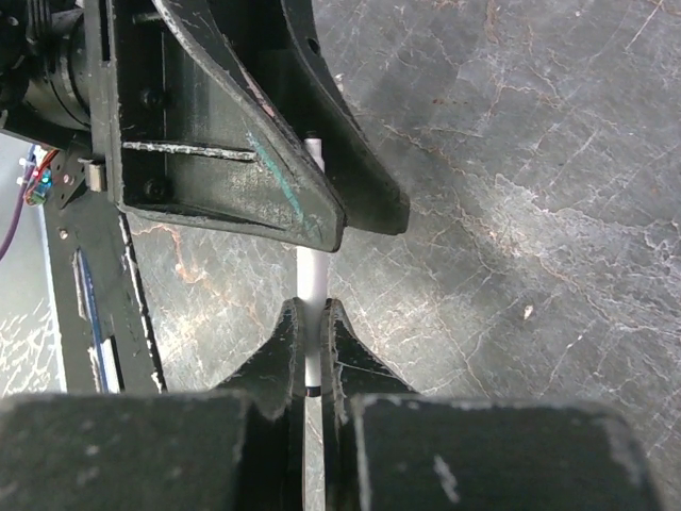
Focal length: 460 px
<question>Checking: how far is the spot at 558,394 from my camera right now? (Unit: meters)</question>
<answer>about 0.175 m</answer>
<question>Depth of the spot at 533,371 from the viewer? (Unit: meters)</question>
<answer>about 0.181 m</answer>
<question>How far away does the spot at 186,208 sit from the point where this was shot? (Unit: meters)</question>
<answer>about 0.154 m</answer>
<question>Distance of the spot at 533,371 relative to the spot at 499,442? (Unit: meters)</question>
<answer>about 0.164 m</answer>
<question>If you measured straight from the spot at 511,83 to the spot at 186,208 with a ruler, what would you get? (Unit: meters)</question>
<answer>about 0.152 m</answer>
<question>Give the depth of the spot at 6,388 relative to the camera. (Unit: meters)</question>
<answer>about 0.444 m</answer>
